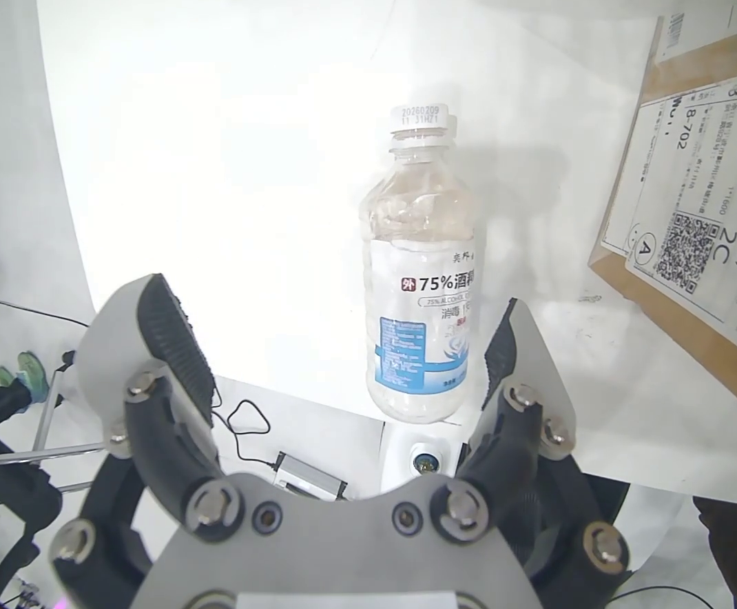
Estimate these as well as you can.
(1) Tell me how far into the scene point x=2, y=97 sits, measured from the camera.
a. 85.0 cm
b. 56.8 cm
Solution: a. 85.0 cm
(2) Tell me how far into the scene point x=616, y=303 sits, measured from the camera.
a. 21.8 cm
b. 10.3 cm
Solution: a. 21.8 cm
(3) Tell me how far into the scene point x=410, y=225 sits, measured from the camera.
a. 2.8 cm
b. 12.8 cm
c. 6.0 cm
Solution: b. 12.8 cm
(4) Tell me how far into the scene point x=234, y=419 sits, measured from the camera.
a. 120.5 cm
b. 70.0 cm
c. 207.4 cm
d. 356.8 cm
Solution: a. 120.5 cm
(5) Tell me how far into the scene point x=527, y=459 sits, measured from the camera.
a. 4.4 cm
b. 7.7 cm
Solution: b. 7.7 cm
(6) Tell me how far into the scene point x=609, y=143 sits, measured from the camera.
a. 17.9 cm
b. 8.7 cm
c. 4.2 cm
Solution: a. 17.9 cm
